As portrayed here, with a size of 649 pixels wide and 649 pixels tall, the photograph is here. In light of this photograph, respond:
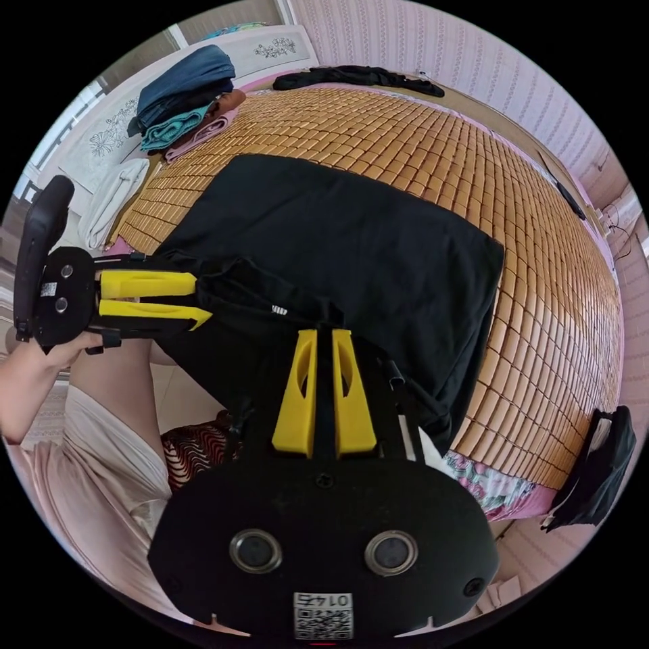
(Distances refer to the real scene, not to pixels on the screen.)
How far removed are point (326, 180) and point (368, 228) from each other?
9.2 cm

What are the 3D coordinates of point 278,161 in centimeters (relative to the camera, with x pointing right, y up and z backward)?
(-6.3, 24.1, -20.4)

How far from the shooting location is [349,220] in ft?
0.58

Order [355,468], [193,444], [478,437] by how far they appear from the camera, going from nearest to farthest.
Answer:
[355,468], [478,437], [193,444]

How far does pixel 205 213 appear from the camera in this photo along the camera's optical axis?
0.672 ft

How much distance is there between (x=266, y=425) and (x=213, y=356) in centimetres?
14.7

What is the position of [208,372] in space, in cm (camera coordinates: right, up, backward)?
(-12.0, -4.4, -17.8)

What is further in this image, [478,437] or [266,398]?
[478,437]

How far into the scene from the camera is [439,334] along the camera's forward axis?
0.488ft

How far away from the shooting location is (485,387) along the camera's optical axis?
14.9 cm

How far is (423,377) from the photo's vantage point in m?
0.15

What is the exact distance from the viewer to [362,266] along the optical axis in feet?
0.55

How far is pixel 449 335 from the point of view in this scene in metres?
0.15

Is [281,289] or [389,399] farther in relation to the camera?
[281,289]

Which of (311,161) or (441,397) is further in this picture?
(311,161)

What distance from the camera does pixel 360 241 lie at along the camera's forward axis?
0.563ft

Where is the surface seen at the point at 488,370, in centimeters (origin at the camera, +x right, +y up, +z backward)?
(17.5, -4.2, -15.1)

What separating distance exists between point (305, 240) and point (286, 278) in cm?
4.5

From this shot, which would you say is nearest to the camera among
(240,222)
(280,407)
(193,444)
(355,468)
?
(355,468)

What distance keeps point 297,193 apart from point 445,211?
0.572 feet

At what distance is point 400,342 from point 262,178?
267 millimetres

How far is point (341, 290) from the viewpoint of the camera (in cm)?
16.7

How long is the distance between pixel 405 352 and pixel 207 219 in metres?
0.28
